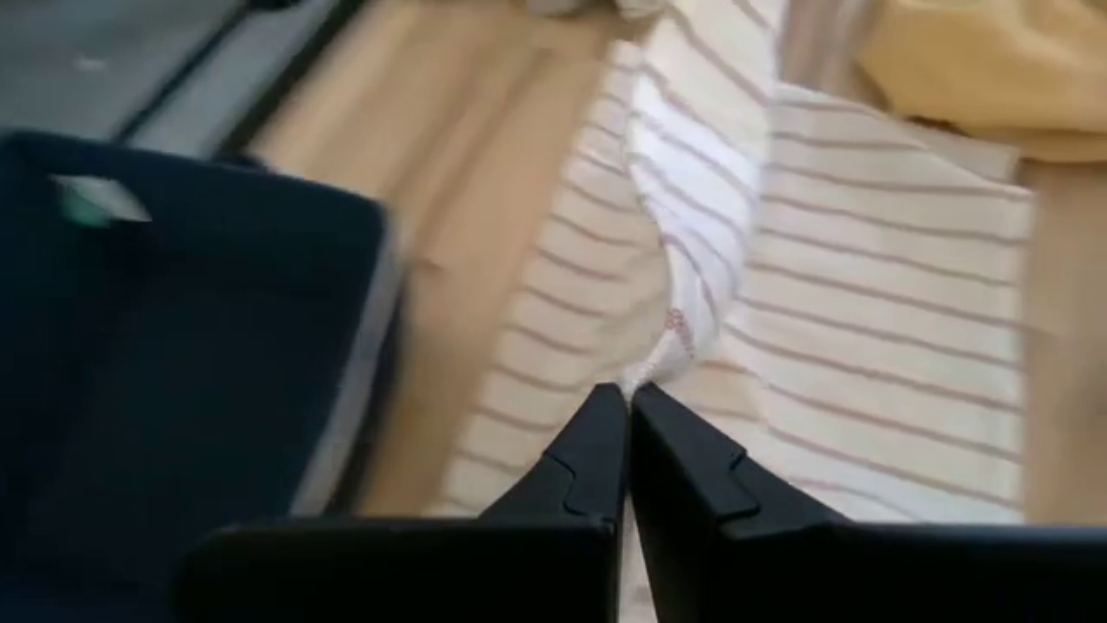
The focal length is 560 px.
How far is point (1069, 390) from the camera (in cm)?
38.0
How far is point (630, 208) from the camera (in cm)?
45.7
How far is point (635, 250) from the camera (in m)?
0.442
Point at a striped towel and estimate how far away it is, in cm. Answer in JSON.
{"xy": [774, 269], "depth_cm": 42.8}
